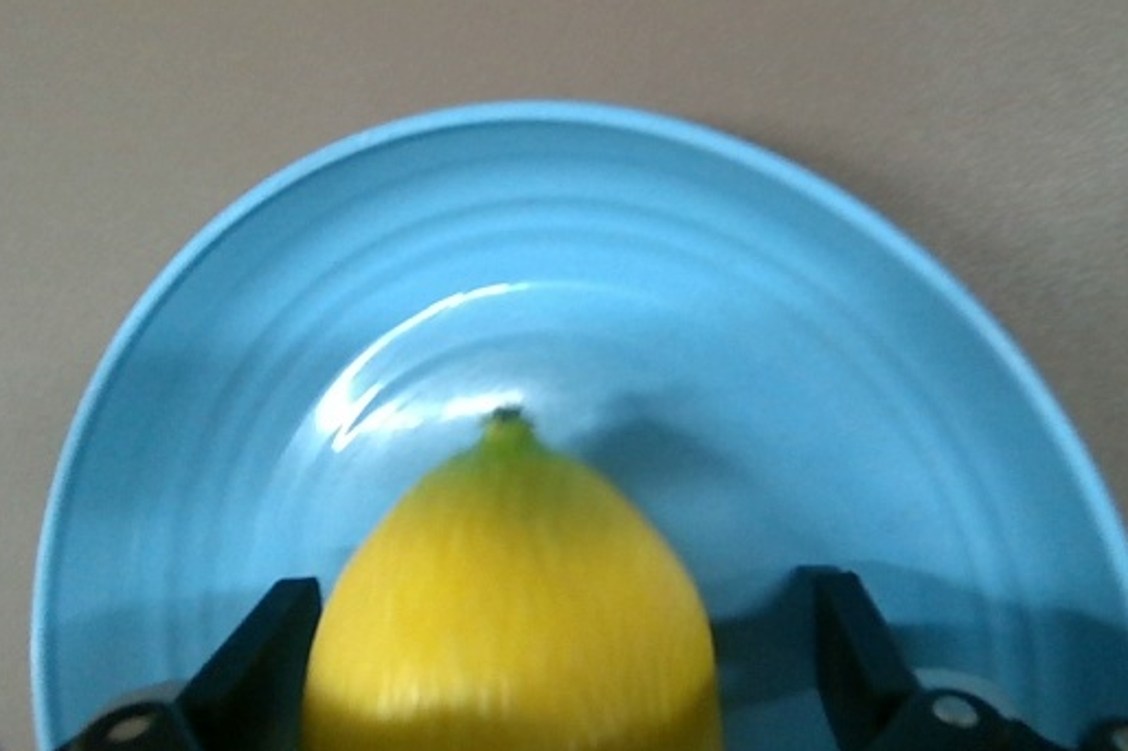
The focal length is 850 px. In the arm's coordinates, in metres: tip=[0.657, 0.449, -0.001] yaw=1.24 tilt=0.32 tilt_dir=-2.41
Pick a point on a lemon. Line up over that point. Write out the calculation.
Lemon: at (514, 646)
Where the gripper would land: (572, 587)
Error right in the image ≈ 0.012 m (as if seen from straight overhead; perspective puts the point's pixel left of the landing spot)
Error up in the image ≈ 0.009 m (as if seen from straight overhead; perspective puts the point's pixel below the landing spot)
Image right, in the arm's axes = (cos(yaw), sin(yaw)) = (cos(1.24), sin(1.24)) = (0.325, 0.946)
Image up, in the arm's axes = (-sin(yaw), cos(yaw)) = (-0.946, 0.325)
Move = error right · image right + error up · image up = 0.012 · (0.325, 0.946) + 0.009 · (-0.946, 0.325) = (-0.005, 0.014) m
Target = tip + move = (0.657, 0.449) + (-0.005, 0.014) = (0.652, 0.463) m
Length of the move = √((-0.005)² + 0.014²) = 0.015 m
Lined up before the move (within 0.02 m)? 0.015 < 0.02, so yes
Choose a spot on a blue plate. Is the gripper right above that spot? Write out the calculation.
Blue plate: at (707, 323)
Where the gripper would land: (572, 587)
Error right in the image ≈ 0.029 m
Error up in the image ≈ 0.050 m
Image right, in the arm's axes = (cos(yaw), sin(yaw)) = (cos(1.24), sin(1.24)) = (0.325, 0.946)
Image up, in the arm's axes = (-sin(yaw), cos(yaw)) = (-0.946, 0.325)
Move = error right · image right + error up · image up = 0.029 · (0.325, 0.946) + 0.050 · (-0.946, 0.325) = (-0.038, 0.044) m
Target = tip + move = (0.657, 0.449) + (-0.038, 0.044) = (0.619, 0.493) m
Length of the move = √((-0.038)² + 0.044²) = 0.058 m
Lined up (within 0.02 m)? 0.058 ≥ 0.02, so no
